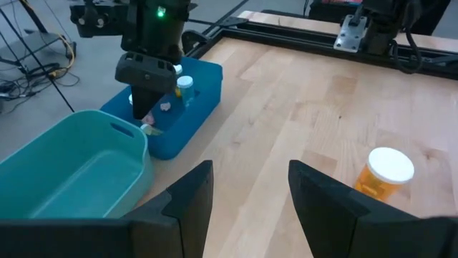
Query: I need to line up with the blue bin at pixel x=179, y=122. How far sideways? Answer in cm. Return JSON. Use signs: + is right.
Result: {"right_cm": -8.4}
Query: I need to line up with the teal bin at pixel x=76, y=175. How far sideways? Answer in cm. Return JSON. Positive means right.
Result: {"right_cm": -23.9}
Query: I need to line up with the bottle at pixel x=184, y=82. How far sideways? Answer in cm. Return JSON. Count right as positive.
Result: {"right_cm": -8.8}
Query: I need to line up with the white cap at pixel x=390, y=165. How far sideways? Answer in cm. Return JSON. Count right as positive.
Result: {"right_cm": 16.4}
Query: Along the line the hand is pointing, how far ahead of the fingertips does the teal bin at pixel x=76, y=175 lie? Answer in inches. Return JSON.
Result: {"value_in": 7.9}
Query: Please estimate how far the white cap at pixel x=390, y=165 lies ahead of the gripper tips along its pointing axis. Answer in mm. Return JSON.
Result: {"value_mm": 128}
